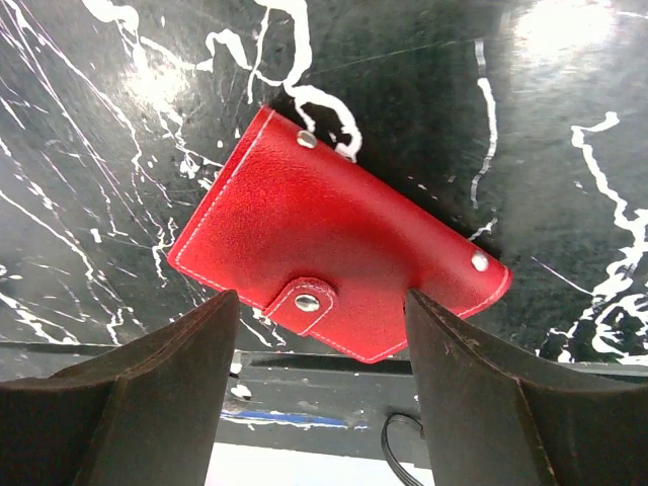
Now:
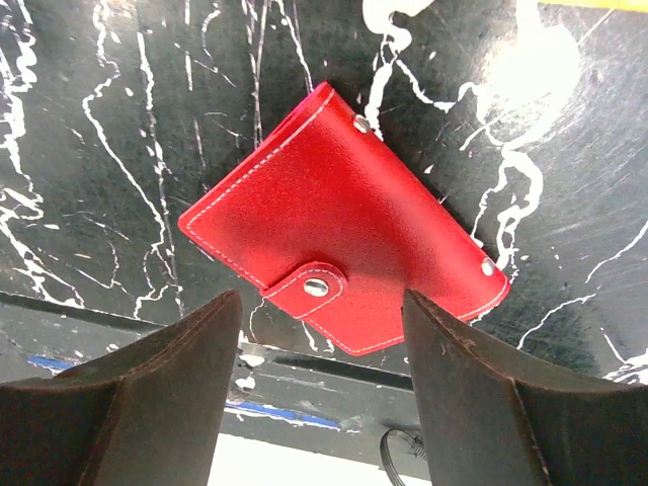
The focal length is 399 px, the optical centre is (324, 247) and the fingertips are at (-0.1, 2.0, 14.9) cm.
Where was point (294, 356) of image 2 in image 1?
[269, 357]
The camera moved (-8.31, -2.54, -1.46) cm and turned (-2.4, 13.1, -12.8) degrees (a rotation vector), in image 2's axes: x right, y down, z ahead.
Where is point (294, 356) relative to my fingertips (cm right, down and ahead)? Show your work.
In image 1: (269, 357)
Lens distortion: small
With the camera's turn undone = (269, 357) rotated by (2.4, -13.1, 12.8) degrees = (150, 320)
Shift in x = 150 - 294 = -144 px
Pixels from centre = 150 - 324 = -174 px
Depth = (focal length * move right - pixels from centre * move ahead) / shift = (399 * (-8.31) - (-174) * (-1.46)) / (-144) = (-3315.69 - 254.04) / (-144) = -3569.73 / (-144) = 24.8 cm
Right of the camera = (x - centre x) * depth / focal length = (294 - 324) * 24.8 / 399 = -1.9 cm
Down from the camera = (y - centre y) * depth / focal length = (356 - 247) * 24.8 / 399 = 6.8 cm
Offset = (right, down, depth) - fingertips = (-1.9, 6.8, 24.8) - (-0.1, 2.0, 14.9) = (-1.8, 4.8, 9.9) cm
Between the fingers? no
